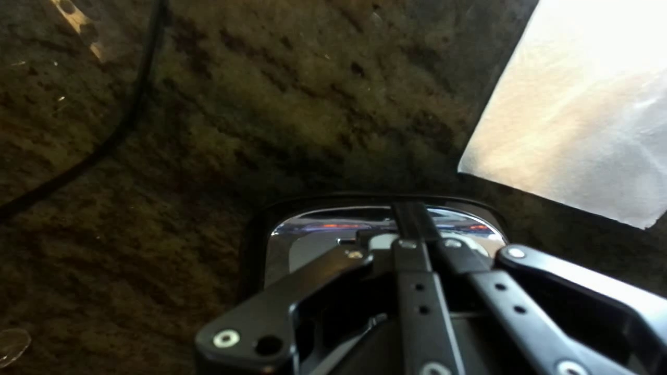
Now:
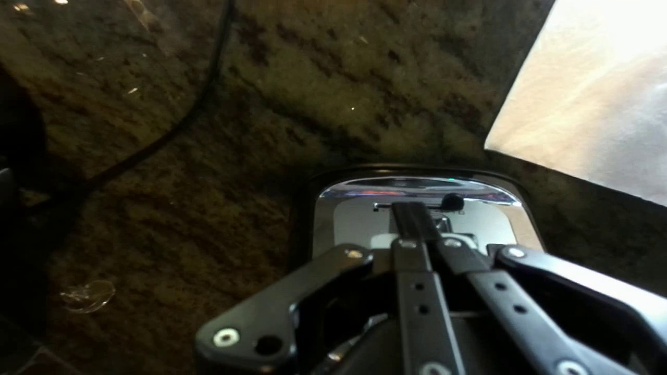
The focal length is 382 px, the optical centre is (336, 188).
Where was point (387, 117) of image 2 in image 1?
[350, 138]
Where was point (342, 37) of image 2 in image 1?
[298, 47]
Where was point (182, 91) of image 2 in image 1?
[105, 107]
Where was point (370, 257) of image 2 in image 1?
on the gripper
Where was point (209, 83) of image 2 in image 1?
[139, 97]
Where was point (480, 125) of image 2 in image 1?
[452, 146]
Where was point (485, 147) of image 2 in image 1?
[459, 169]
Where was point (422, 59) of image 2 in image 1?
[389, 73]
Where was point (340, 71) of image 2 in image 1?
[295, 85]
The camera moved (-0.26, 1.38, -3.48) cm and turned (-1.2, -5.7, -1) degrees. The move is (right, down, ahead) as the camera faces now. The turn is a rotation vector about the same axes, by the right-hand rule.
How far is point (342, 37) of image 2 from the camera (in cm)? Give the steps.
In image 1: (298, 47)
Lens distortion: small
Corrected for the turn = (298, 47) rotated by (1.2, 5.7, 1) degrees = (339, 38)
Shift in x = 339 - 342 = -3 px, too small to triangulate
Depth ≈ 24.7 cm
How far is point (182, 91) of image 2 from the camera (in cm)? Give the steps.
In image 1: (105, 107)
Lens distortion: small
Corrected for the turn = (105, 107) rotated by (1.2, 5.7, 1) degrees = (155, 100)
Shift in x = 155 - 182 = -27 px
Pixels from centre = 155 - 336 = -181 px
Depth = (focal length × move right - pixels from centre × move ahead) / shift = (382 × (-0.26) - (-181) × (-3.48)) / (-27) = (-99.32 - 629.88) / (-27) = -729.2 / (-27) = 27.0 cm
